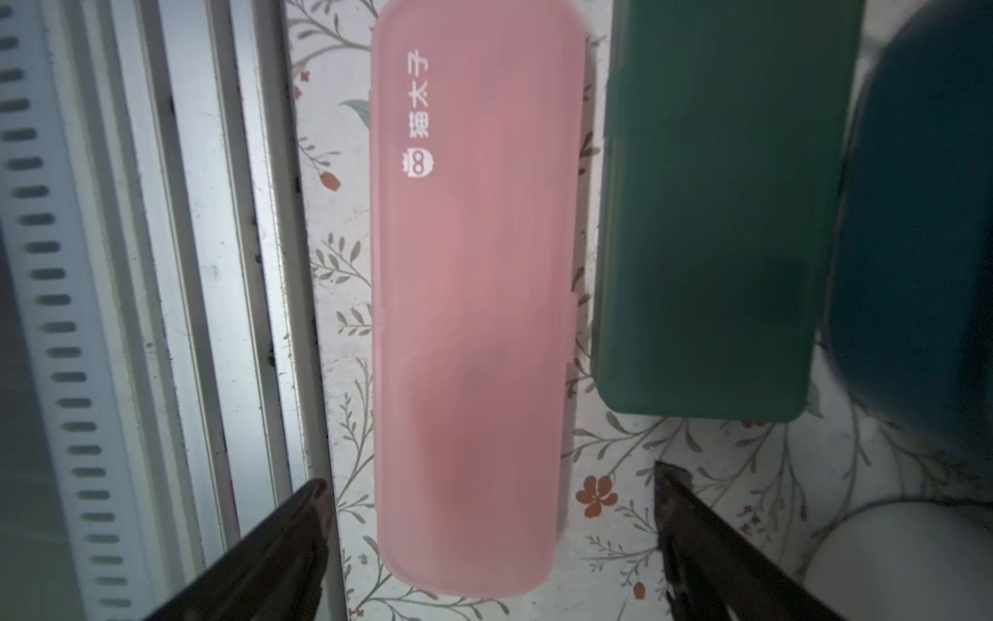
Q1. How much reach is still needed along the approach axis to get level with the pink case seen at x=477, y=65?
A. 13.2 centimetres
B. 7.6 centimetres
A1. B

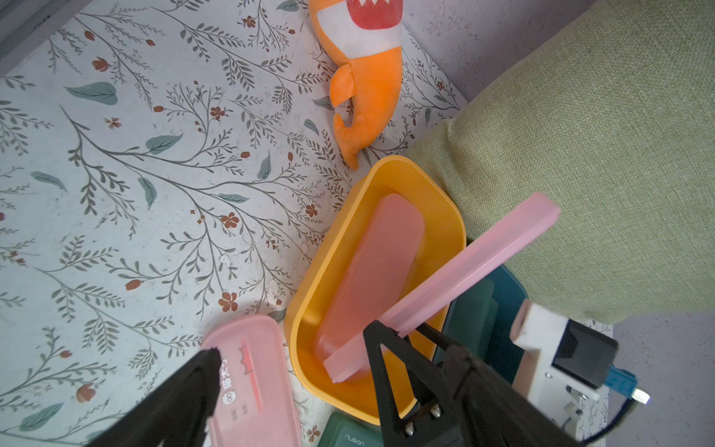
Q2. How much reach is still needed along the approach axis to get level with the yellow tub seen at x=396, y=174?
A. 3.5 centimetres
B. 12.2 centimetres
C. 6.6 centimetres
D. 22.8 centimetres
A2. D

